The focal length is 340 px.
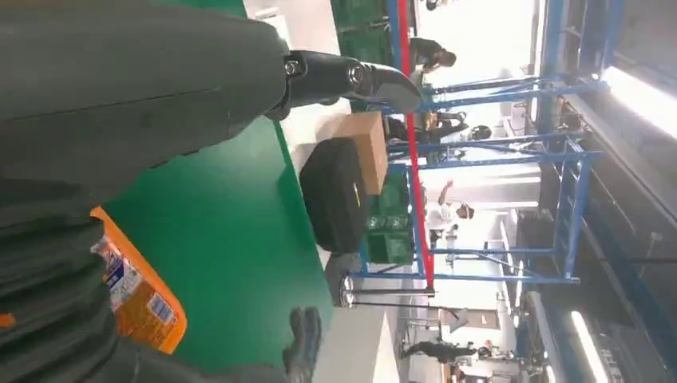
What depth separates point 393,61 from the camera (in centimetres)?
236.9

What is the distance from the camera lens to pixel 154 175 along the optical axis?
0.416 metres
